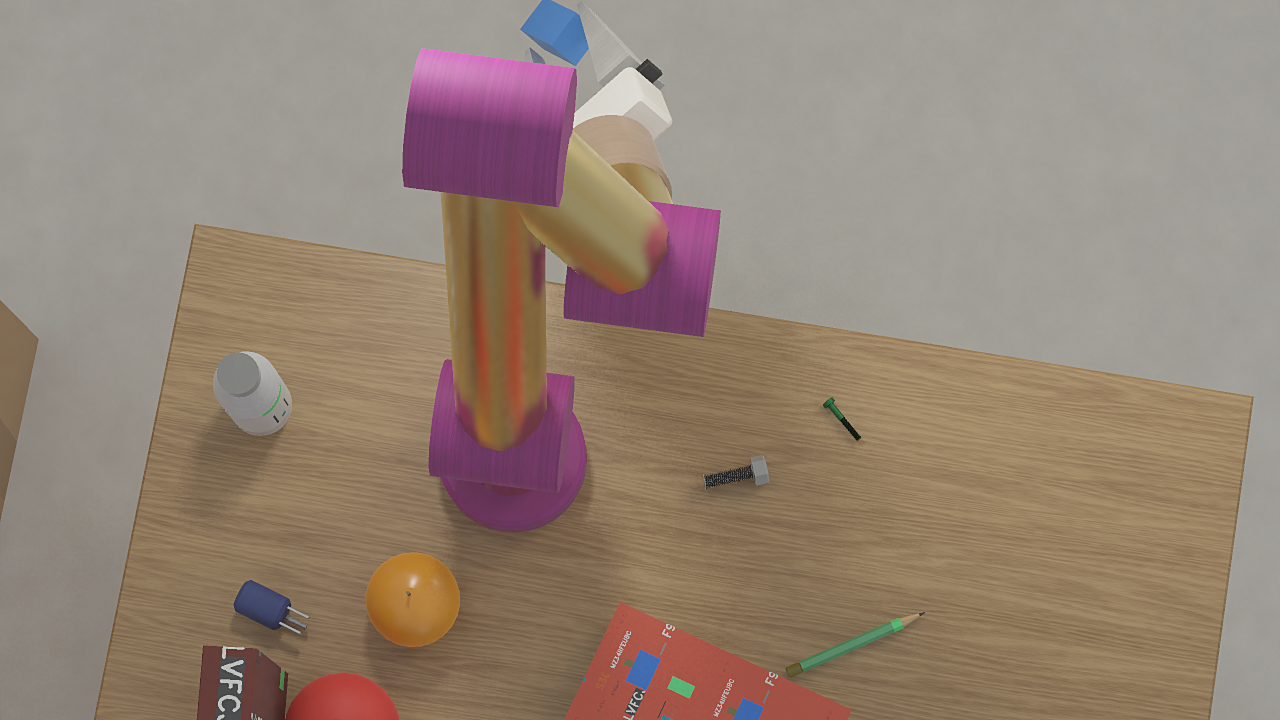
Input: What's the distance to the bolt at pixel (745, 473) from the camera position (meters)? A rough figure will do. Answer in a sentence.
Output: Along the camera's viewing axis, the bolt at pixel (745, 473) is 2.4 m out.
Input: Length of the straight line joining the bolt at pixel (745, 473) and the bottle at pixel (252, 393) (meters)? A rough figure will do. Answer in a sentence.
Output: The distance of the bolt at pixel (745, 473) from the bottle at pixel (252, 393) is about 0.4 m.
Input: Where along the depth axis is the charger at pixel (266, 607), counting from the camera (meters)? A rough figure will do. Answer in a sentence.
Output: The camera sees the charger at pixel (266, 607) at a depth of 2.3 m.
